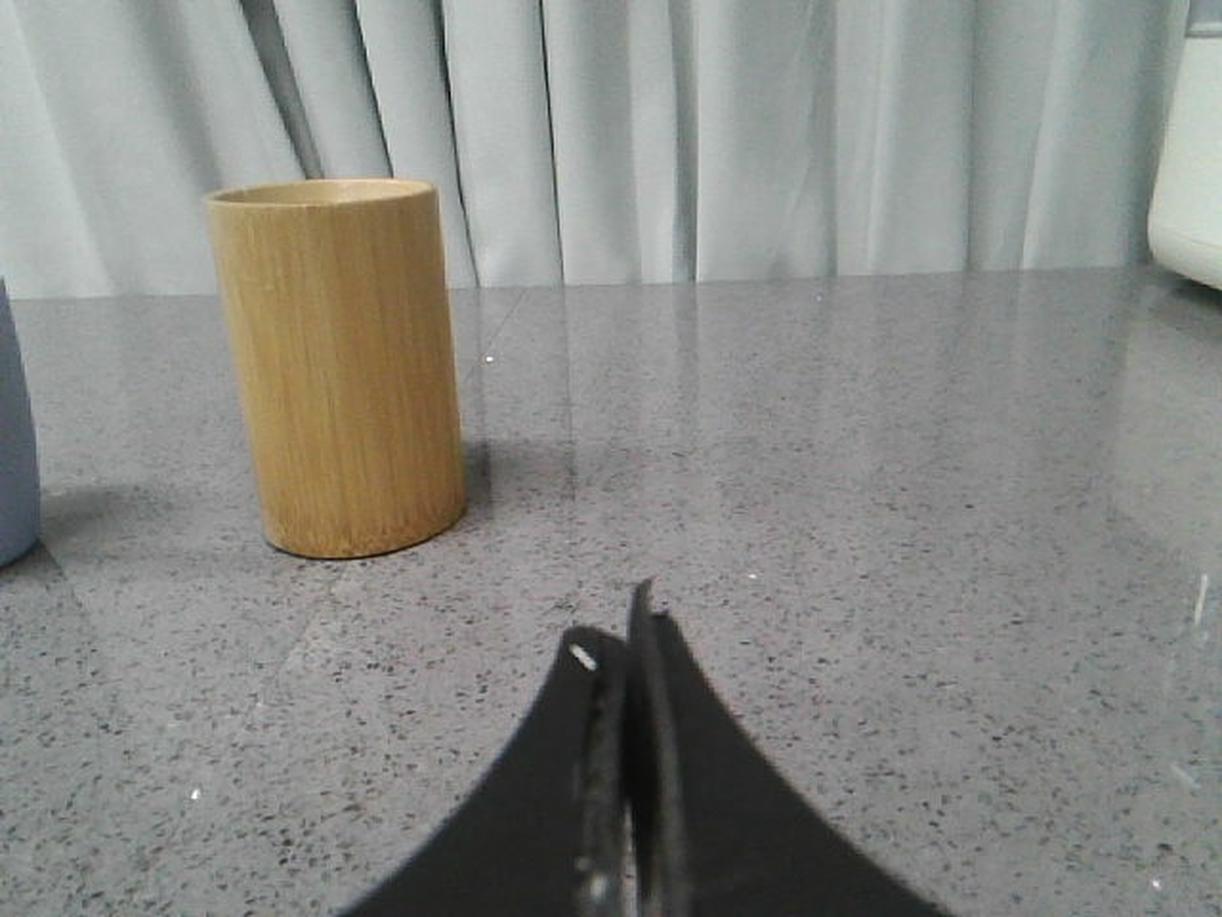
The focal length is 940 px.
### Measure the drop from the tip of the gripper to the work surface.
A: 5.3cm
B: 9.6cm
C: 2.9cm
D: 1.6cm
B

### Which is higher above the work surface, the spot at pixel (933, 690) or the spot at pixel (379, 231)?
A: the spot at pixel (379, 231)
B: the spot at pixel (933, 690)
A

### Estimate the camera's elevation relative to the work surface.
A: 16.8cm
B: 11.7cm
A

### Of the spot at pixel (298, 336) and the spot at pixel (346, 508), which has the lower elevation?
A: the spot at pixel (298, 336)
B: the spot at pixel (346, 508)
B

